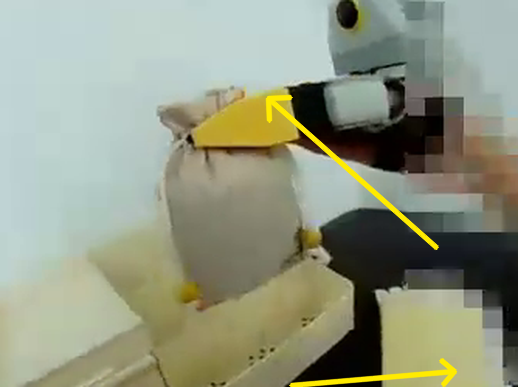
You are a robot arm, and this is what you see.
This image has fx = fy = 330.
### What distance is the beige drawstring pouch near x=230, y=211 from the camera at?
15.2 cm.

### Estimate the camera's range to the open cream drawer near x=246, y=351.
32.2 cm.

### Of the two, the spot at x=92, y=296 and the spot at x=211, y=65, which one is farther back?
The spot at x=211, y=65.

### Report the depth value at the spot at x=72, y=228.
34.3 cm.

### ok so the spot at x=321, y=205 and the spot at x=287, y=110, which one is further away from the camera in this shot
The spot at x=321, y=205.

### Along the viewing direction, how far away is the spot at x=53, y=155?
32.4 cm.

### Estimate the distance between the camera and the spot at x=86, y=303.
21.4 cm.

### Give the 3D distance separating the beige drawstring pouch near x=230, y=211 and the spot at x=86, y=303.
15.0 cm.

